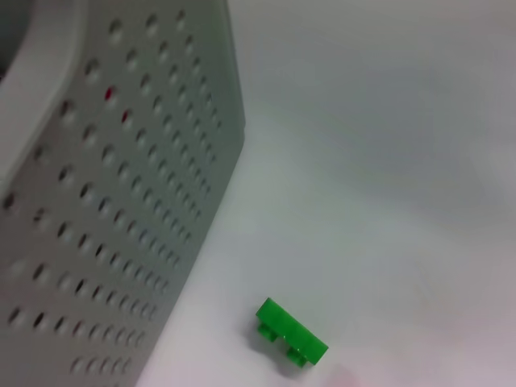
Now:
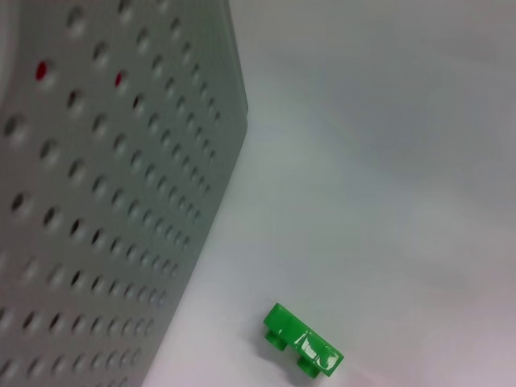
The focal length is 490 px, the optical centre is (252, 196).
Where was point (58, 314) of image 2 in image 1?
[81, 282]
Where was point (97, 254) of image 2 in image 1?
[116, 233]
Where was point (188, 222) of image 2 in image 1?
[190, 219]
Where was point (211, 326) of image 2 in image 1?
[207, 320]
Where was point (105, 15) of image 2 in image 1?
[137, 30]
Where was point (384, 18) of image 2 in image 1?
[371, 45]
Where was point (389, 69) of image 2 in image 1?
[374, 90]
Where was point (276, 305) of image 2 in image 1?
[268, 299]
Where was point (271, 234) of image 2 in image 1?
[264, 236]
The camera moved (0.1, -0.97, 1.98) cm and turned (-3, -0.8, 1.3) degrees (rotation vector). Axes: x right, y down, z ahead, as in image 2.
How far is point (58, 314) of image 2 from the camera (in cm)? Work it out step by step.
Same point in image 1: (81, 282)
Lens distortion: small
With the camera's turn undone = (81, 282) rotated by (3, 0.8, -1.3) degrees = (92, 259)
Shift in y = 259 - 314 = -55 px
Pixels from centre = 259 - 196 = 63 px
Depth = (focal length · move down - pixels from centre · move ahead) / shift = (490 · (-0.97) - 63 · 1.98) / (-55) = (-475.3 - 124.74) / (-55) = -600.04 / (-55) = 10.9 cm
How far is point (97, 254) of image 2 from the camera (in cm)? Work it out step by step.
Same point in image 1: (116, 233)
Lens distortion: small
With the camera's turn undone = (116, 233) rotated by (3, 0.8, -1.3) degrees = (124, 210)
Shift in y = 210 - 254 = -44 px
Pixels from centre = 210 - 196 = 14 px
Depth = (focal length · move down - pixels from centre · move ahead) / shift = (490 · (-0.97) - 14 · 1.98) / (-44) = (-475.3 - 27.72) / (-44) = -503.02 / (-44) = 11.4 cm
